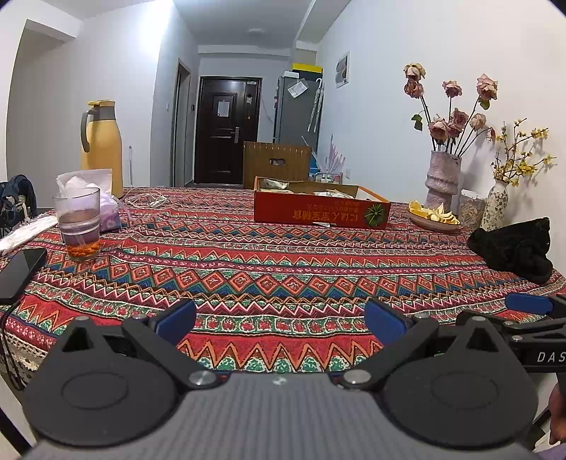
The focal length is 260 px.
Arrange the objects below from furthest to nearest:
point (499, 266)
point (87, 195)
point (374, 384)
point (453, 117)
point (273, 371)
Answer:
point (453, 117) → point (499, 266) → point (87, 195) → point (273, 371) → point (374, 384)

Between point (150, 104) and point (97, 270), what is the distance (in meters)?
2.852

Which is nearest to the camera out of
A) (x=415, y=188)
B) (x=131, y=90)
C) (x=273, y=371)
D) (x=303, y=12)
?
(x=273, y=371)

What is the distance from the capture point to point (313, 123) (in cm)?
315.0

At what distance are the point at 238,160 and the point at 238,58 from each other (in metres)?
2.041

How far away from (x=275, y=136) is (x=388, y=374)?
3.451m

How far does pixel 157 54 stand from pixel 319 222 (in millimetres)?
2960

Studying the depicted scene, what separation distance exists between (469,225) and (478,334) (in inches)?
33.37

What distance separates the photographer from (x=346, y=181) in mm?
2237

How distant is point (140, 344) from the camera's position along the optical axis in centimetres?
6.9

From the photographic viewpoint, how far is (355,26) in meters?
1.803

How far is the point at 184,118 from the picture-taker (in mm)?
3916

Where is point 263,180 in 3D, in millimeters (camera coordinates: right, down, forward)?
(-53, -165, 773)

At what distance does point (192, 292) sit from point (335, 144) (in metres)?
2.545

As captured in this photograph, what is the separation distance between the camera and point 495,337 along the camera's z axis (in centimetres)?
6.6

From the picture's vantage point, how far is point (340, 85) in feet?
7.664

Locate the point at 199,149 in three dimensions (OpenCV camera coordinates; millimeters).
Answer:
(-1567, -1648, 4683)

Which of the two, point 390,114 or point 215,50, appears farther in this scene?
point 215,50

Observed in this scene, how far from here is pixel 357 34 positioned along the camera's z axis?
1.791 m

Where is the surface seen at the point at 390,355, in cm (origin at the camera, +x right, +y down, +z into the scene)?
(3.2, 3.5, 6.8)

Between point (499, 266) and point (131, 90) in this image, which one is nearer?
point (499, 266)

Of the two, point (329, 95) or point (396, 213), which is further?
point (329, 95)

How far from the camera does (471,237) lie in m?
0.575
